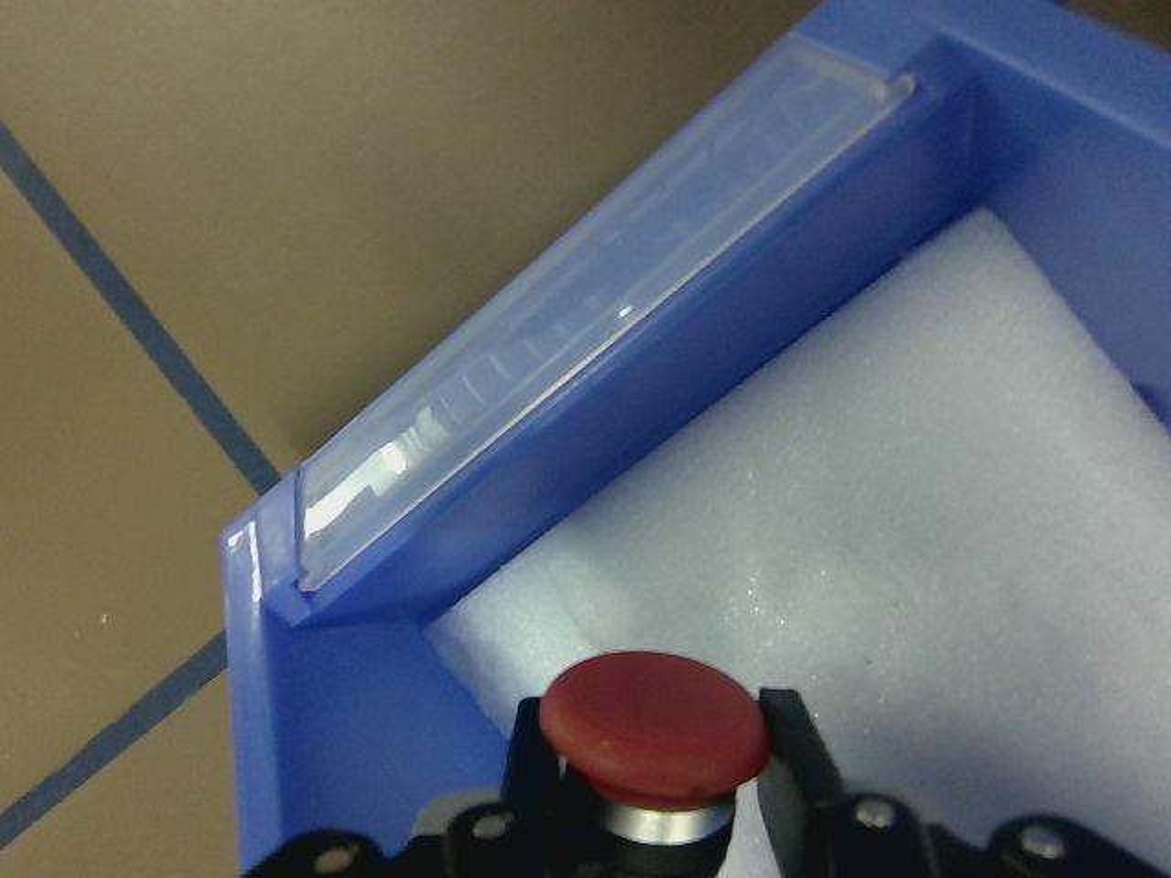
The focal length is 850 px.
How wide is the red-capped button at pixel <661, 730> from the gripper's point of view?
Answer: 3.8 cm
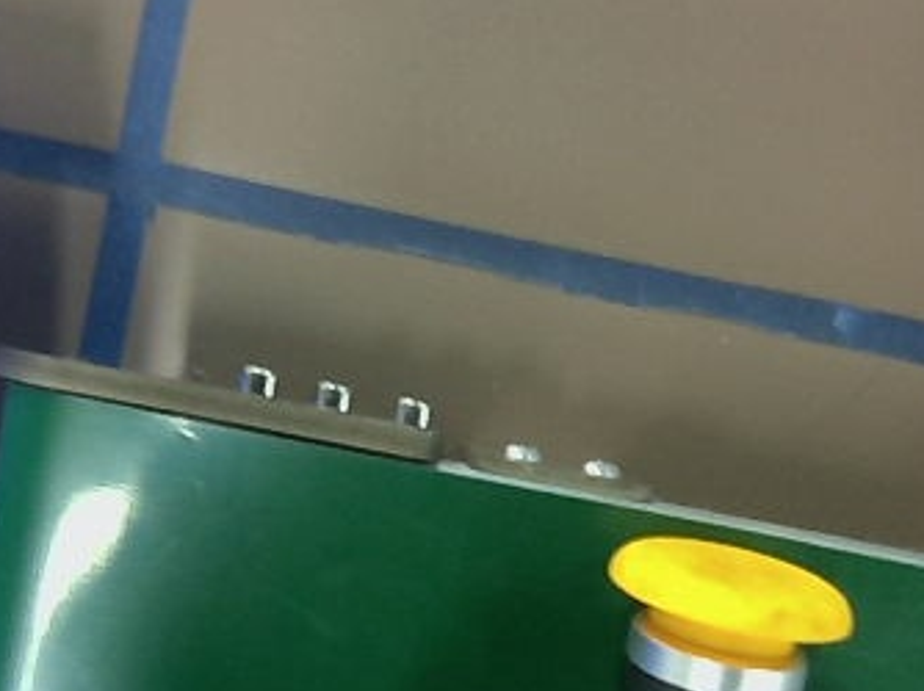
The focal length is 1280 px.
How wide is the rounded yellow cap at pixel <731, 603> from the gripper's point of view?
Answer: 2.0 cm
